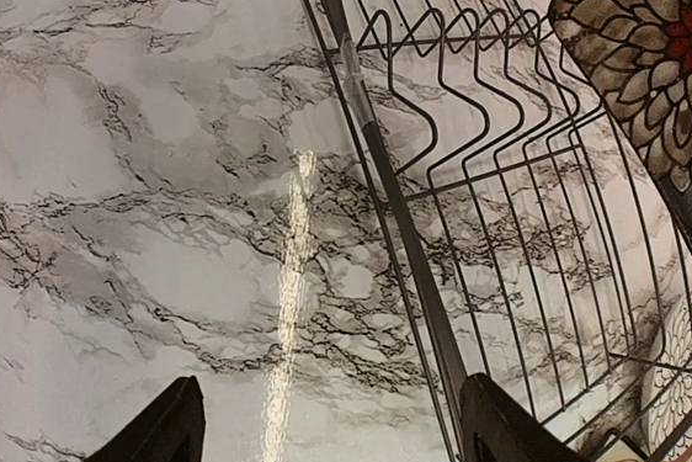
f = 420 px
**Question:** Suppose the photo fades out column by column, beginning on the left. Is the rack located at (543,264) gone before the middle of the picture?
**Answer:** no

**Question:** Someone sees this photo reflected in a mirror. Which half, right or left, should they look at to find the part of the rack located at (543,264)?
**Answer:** left

